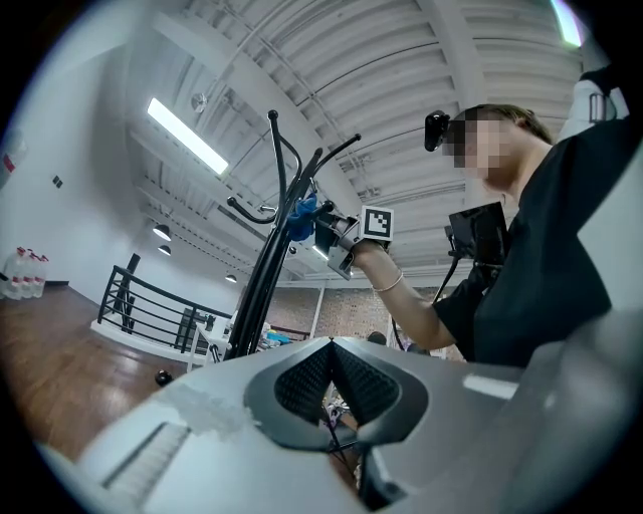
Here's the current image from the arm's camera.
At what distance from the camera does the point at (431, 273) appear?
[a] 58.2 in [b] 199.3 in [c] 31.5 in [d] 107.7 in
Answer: d
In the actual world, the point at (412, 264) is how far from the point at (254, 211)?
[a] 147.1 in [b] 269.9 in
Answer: a
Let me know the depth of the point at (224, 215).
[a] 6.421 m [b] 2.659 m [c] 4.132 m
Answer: b
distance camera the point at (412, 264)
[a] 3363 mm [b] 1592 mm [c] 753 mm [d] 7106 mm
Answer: a
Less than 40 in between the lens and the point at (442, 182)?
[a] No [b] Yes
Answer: a
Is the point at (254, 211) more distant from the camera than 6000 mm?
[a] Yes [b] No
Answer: b
